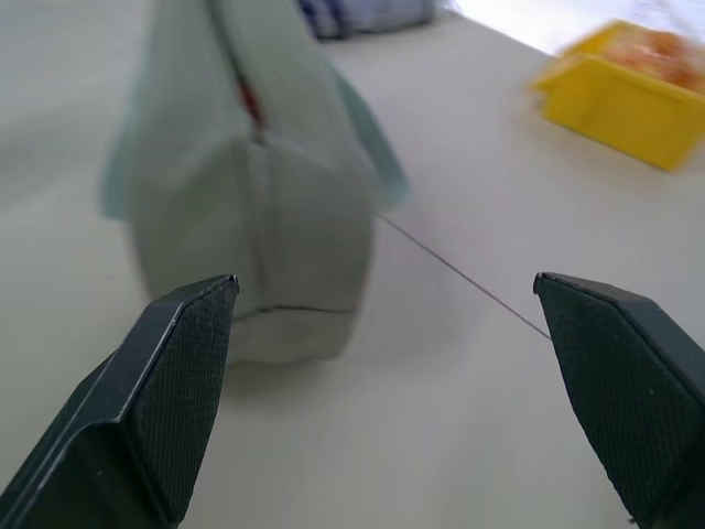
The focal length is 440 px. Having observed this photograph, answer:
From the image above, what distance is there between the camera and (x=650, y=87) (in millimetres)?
413

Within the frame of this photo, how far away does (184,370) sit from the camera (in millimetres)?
71

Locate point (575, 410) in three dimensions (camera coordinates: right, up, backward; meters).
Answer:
(0.045, -0.029, -0.084)

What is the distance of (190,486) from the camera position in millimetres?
71

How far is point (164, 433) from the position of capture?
6.4 centimetres

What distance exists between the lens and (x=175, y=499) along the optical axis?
66 mm

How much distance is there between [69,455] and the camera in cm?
5.2

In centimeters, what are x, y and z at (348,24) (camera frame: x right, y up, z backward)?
(0.2, 29.1, -52.5)

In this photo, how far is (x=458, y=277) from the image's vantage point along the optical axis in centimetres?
30.8

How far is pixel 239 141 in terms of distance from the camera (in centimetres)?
14.4

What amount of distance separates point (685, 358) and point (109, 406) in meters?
0.081

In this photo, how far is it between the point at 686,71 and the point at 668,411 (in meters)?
0.504

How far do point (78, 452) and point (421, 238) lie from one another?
11.64 inches

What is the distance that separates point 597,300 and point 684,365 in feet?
0.062

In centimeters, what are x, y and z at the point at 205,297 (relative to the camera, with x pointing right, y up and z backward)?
(-2.7, -0.6, -8.4)

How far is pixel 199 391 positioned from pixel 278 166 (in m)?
0.092

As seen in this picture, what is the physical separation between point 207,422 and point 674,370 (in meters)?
0.076

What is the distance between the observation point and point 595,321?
7.8cm
